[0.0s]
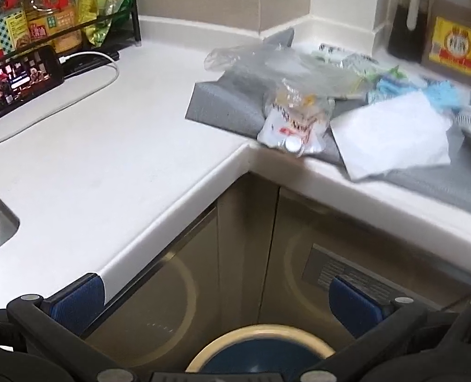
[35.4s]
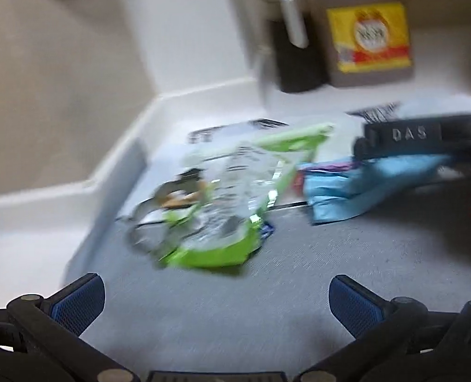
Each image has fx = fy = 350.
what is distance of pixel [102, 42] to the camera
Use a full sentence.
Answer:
Measured from the camera, pixel [102, 42] is 38.6 centimetres away.
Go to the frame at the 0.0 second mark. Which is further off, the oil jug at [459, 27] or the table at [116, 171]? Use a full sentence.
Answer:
Seen from the camera, of the oil jug at [459, 27] and the table at [116, 171] the further one is the oil jug.
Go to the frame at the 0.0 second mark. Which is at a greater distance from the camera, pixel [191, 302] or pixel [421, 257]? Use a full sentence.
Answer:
Ranking pixel [191, 302] and pixel [421, 257] by depth, the farther comes out as pixel [191, 302].
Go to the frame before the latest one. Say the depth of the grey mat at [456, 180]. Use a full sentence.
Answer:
The camera is separated from the grey mat at [456, 180] by 35.3 centimetres.
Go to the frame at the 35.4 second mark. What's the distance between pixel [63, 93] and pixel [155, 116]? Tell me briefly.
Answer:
Straight-line distance, pixel [63, 93] to pixel [155, 116]: 17.2 centimetres.
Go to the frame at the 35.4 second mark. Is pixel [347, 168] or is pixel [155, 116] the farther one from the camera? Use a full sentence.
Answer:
Of pixel [347, 168] and pixel [155, 116], the one with the larger depth is pixel [155, 116].
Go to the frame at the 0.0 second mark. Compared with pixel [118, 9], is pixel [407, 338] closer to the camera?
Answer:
Yes
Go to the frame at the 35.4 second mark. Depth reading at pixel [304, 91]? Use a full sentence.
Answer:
Looking through the camera, pixel [304, 91] is about 53.1 centimetres away.
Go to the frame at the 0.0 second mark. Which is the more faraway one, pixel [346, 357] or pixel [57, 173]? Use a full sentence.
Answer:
Of pixel [346, 357] and pixel [57, 173], the camera is farther from pixel [57, 173].
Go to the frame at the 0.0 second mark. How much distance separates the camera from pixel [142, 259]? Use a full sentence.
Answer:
Pixel [142, 259] has a depth from the camera of 32.6 centimetres.
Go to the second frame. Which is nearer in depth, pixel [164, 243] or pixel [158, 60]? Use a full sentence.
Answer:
Comparing how far pixel [164, 243] and pixel [158, 60] are from the camera, the nearer is pixel [164, 243].
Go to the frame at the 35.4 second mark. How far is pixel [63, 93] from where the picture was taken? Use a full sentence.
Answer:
Pixel [63, 93] is at a depth of 32.0 centimetres.
